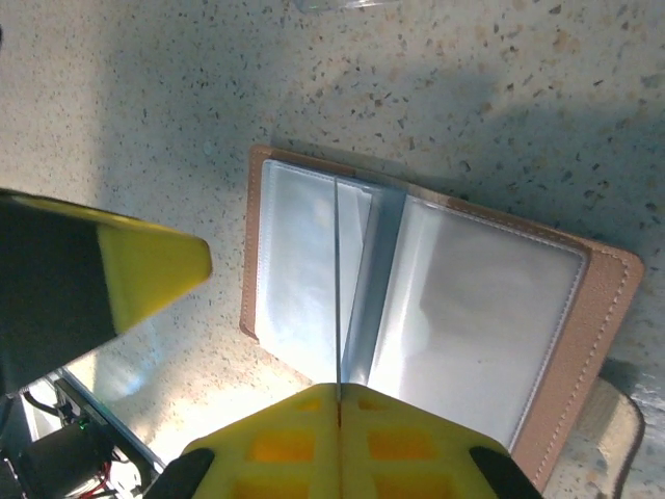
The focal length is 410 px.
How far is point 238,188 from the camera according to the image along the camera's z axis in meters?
0.214

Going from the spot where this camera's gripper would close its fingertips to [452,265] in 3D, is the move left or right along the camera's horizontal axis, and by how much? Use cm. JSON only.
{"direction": "right", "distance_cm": 3.9}

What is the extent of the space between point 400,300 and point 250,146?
0.108 m

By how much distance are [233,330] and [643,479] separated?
0.200 m

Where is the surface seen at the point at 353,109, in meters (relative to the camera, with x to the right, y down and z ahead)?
(0.008, -0.057, 0.161)

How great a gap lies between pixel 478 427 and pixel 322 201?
0.102 meters

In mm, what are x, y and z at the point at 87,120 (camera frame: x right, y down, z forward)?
(-184, -100, 301)

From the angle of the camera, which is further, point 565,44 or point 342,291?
point 342,291

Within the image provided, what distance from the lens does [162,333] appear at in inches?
11.97

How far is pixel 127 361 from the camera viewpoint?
14.11 inches

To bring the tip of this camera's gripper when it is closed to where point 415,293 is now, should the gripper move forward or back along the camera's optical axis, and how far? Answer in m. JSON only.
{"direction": "forward", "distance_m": 0.056}

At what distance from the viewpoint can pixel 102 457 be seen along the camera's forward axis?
42.2 centimetres

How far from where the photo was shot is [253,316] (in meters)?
0.218

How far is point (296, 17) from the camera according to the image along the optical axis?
167 millimetres

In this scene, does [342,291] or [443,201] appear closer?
[443,201]

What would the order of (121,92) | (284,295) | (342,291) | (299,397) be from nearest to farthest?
1. (299,397)
2. (342,291)
3. (284,295)
4. (121,92)

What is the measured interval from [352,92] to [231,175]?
86 millimetres

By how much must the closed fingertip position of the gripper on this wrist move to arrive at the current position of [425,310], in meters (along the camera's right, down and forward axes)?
(0.032, -0.014, 0.055)

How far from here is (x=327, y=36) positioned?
0.160 m

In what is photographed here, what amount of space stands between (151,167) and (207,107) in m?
0.073

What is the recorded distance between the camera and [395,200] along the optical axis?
0.147 m

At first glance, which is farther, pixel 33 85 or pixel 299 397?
pixel 33 85

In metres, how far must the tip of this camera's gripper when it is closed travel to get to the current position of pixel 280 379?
0.144

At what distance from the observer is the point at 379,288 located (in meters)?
0.159

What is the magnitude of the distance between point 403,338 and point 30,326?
0.123m

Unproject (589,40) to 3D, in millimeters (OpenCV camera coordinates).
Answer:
(70, -59, 110)

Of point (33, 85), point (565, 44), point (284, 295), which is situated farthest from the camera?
point (33, 85)
